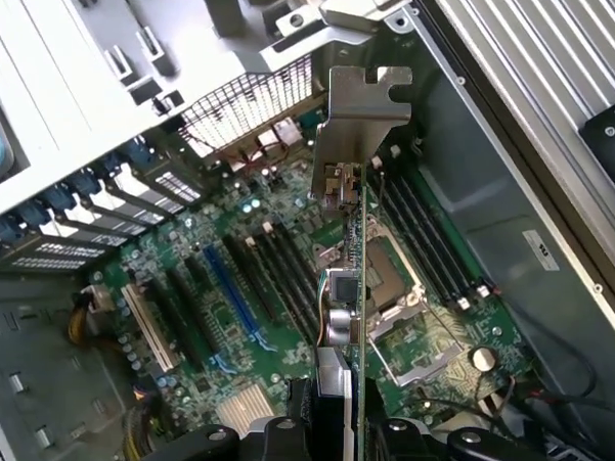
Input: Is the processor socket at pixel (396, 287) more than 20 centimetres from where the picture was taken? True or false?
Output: True
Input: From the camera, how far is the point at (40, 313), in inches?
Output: The camera is 11.9 inches from the point at (40, 313).
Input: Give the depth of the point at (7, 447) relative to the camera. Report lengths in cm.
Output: Close to 21.9 centimetres.
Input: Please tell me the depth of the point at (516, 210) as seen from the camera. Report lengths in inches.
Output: It's 10.3 inches away.
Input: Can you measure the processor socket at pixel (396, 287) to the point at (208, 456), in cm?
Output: Best guess: 30.1 centimetres.
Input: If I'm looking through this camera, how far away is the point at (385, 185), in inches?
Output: Its depth is about 14.9 inches.
